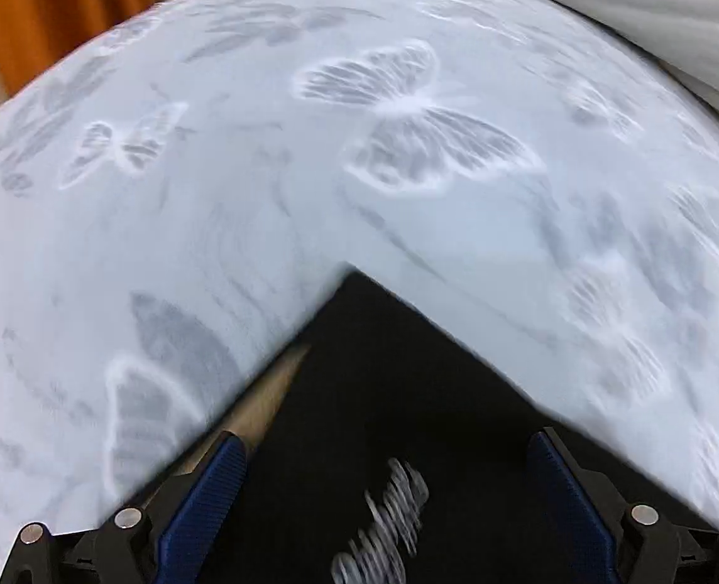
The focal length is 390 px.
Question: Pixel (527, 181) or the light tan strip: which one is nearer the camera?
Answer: The light tan strip, it seems.

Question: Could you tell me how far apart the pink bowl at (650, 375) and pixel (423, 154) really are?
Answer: I can't tell, because I don't see any pink bowl.

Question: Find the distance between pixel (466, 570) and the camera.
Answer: Roughly 9.2 centimeters.

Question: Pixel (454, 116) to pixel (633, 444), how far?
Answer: My estimate is 17.2 centimeters.

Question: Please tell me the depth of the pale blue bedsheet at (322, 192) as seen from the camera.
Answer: Roughly 14.7 centimeters from the viewpoint.

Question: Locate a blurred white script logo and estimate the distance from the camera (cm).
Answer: (379, 537), 9.5 centimeters

